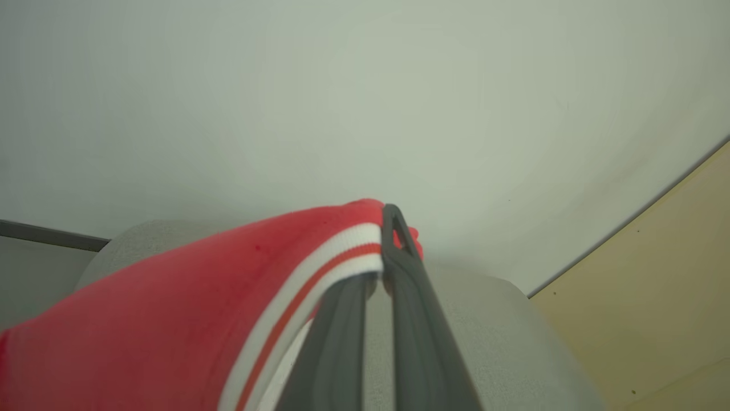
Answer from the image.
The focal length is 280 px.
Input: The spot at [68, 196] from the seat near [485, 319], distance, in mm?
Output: Approximately 933 millimetres.
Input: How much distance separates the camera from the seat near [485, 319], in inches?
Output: Roughly 26.4 inches from the viewpoint.
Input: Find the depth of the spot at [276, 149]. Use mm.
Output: 574 millimetres.
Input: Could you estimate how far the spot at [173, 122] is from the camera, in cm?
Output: 49.9 centimetres or so.
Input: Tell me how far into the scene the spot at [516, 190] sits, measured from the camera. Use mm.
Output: Its depth is about 788 millimetres.
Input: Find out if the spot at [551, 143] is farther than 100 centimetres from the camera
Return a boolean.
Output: False
